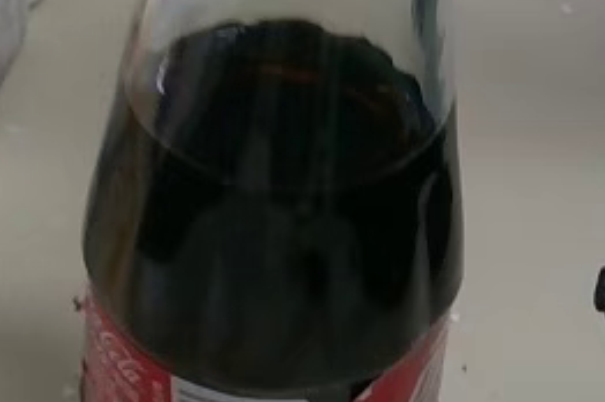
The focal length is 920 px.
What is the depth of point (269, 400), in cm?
12.3
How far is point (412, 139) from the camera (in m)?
0.110
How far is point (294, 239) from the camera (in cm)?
11.0
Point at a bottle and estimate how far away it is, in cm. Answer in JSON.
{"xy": [278, 257], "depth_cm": 11.2}
